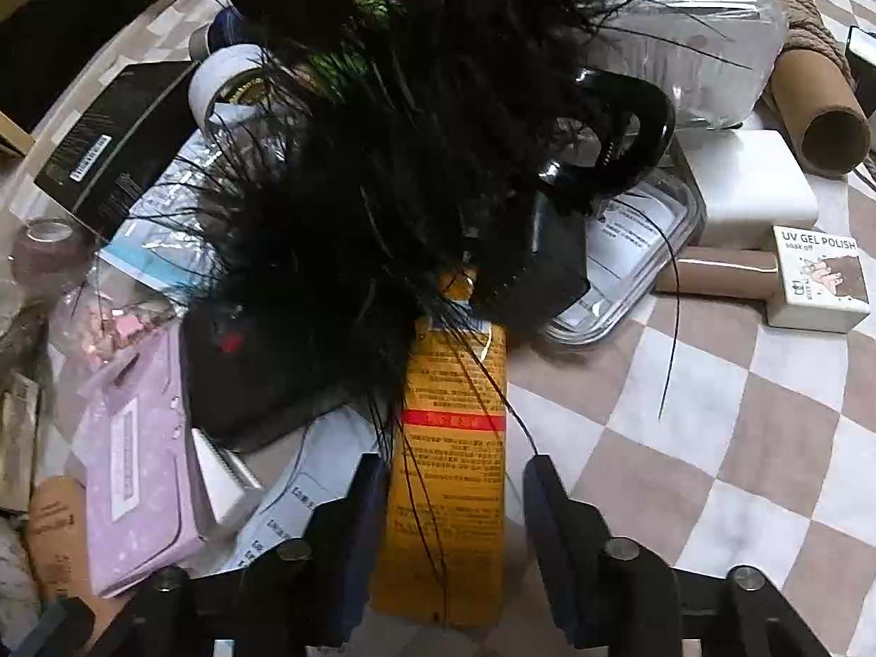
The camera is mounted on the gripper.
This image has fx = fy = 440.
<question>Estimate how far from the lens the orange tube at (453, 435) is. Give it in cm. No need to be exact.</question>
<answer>Depth: 11 centimeters.</answer>
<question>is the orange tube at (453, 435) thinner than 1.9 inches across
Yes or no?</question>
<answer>yes</answer>
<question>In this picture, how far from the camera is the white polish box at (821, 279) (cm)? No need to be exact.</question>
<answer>11 centimeters.</answer>
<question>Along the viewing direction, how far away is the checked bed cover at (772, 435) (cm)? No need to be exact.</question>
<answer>Roughly 11 centimeters.</answer>
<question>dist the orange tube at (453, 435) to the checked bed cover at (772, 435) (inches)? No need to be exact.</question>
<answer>4 inches</answer>
